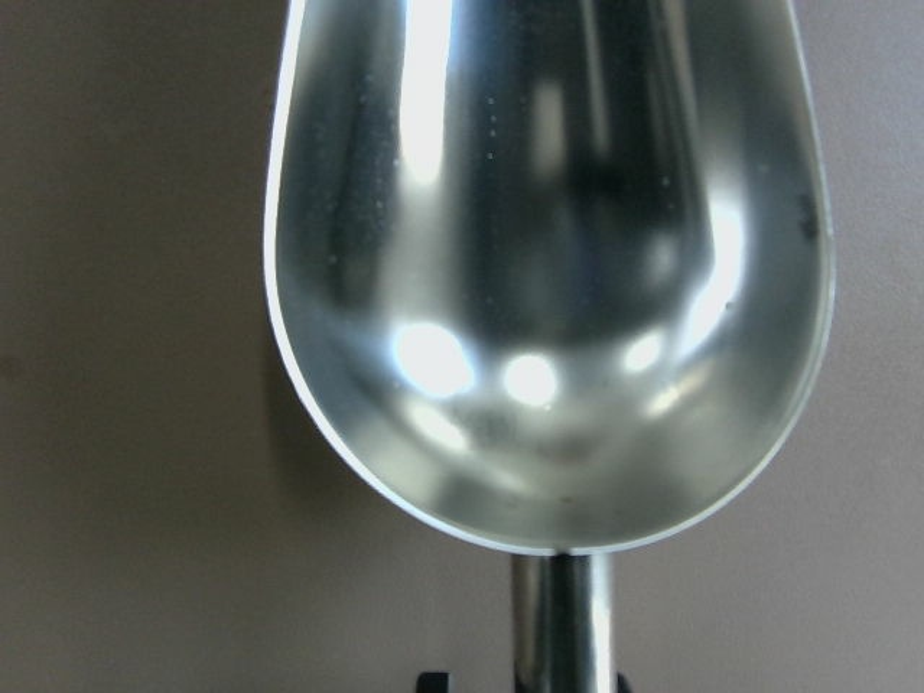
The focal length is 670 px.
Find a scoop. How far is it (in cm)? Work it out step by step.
Position in the image: (550, 277)
Endpoints: (279, 346), (822, 346)
Apparent size = 822 - 279 = 543 px
Actual size ≈ 12.2 cm
Distance = focal length · actual size / apparent size = 670 · 12.2 / 543 = 15.1 cm
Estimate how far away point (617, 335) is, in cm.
14.0
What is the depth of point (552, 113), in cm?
13.7
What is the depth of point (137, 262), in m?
0.139
